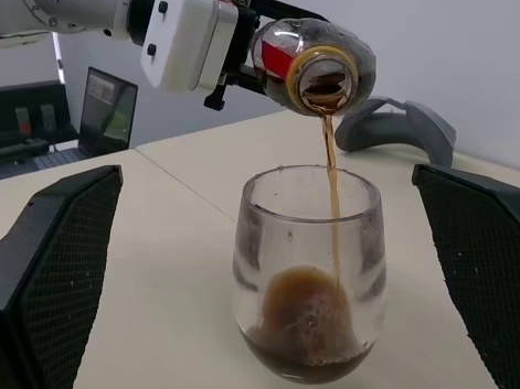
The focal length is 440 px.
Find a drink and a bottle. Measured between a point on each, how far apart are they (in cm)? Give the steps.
Drink: at (301, 338), depth ≈ 21.4 cm
Bottle: at (314, 66), depth ≈ 18.9 cm
Difference in the image plane ≈ 13.1 cm
Depth difference = 21.4 − 18.9 = 2.5 cm
Straight-line distance = √(difference in the image plane² + depth difference²) = √(13.1² + 2.5²) = 13.3 cm
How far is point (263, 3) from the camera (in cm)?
24.2
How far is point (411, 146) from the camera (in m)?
0.673
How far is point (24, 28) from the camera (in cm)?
26.7
